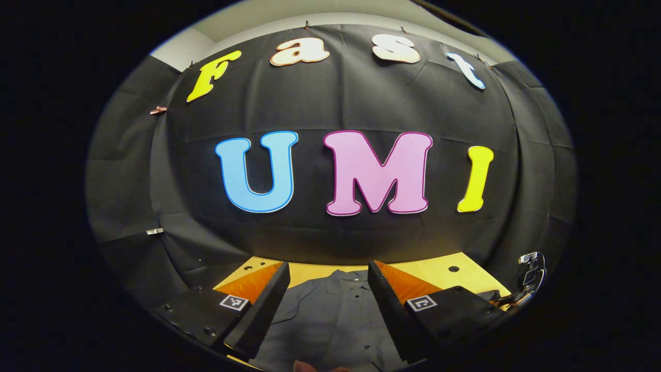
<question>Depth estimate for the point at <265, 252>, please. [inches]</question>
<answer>Around 27.1 inches.</answer>
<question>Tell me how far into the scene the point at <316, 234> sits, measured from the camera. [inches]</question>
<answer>Around 23.5 inches.</answer>
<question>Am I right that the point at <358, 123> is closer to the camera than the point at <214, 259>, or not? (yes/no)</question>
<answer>Yes.</answer>
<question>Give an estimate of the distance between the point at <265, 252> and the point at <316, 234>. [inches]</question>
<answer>Around 12.2 inches.</answer>
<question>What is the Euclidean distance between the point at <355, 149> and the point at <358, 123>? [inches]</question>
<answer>Around 3.7 inches.</answer>
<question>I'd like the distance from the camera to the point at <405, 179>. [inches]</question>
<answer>Around 19.5 inches.</answer>
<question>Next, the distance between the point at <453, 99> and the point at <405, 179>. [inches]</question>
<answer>Around 17.2 inches.</answer>
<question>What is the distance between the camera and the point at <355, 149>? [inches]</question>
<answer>Around 19.3 inches.</answer>
